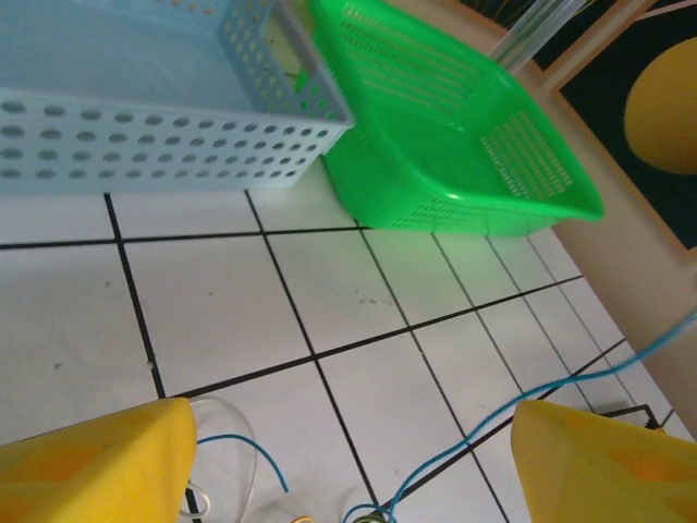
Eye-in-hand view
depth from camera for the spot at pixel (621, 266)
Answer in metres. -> About 0.640m.
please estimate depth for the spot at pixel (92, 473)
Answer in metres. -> About 0.062m.
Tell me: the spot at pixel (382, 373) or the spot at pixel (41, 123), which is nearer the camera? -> The spot at pixel (41, 123).
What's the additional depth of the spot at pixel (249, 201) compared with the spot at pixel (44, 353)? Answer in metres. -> About 0.129m.
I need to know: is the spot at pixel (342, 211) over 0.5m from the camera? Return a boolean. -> False
